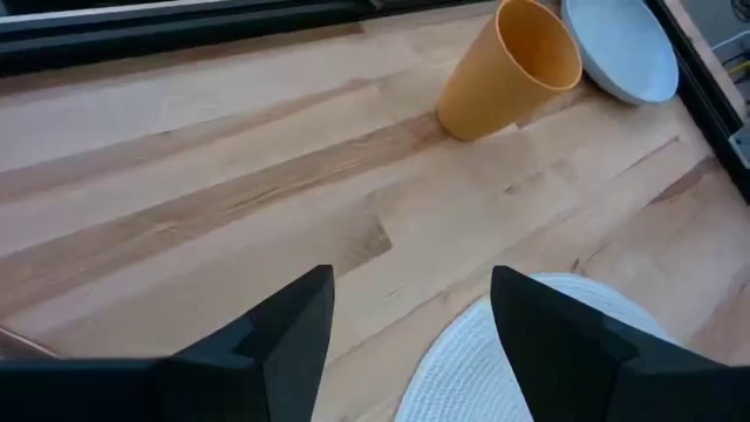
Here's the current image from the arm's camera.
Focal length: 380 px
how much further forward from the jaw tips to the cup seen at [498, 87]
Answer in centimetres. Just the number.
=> 19.2
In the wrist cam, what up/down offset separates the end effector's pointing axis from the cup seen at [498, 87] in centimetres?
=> up: 4.8
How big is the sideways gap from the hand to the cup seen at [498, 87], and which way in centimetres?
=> right: 7.6
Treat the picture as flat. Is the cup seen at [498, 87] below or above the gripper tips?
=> above
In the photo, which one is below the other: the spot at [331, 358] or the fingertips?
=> the spot at [331, 358]
